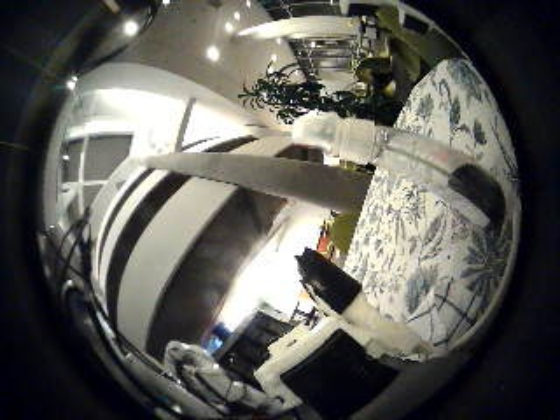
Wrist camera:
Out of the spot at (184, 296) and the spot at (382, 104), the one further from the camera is the spot at (184, 296).
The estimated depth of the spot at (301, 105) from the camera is 1.6 m.
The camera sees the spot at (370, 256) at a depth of 0.4 m.
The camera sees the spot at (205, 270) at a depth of 2.0 m.
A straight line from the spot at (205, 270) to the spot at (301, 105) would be 3.0 m long.
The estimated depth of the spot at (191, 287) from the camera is 1.7 m.
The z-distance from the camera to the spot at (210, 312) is 2.4 m.
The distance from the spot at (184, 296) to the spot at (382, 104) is 3.7 m.
